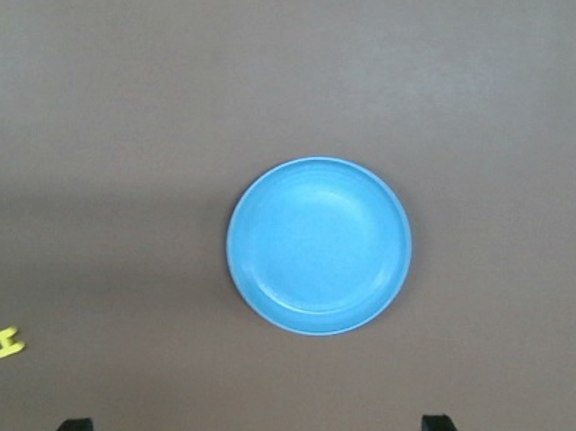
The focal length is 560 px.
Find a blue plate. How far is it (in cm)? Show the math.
Position in the image: (319, 229)
Edge pixels: (227, 246), (410, 246)
Size in the image = 410 - 227 = 183 px
Actual size: about 19.8 cm
Depth = focal length * actual size / size in the image = 560 * 19.8 / 183 = 60.6 cm
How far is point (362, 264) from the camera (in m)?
0.621
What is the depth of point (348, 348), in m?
0.643
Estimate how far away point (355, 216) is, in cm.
61.1
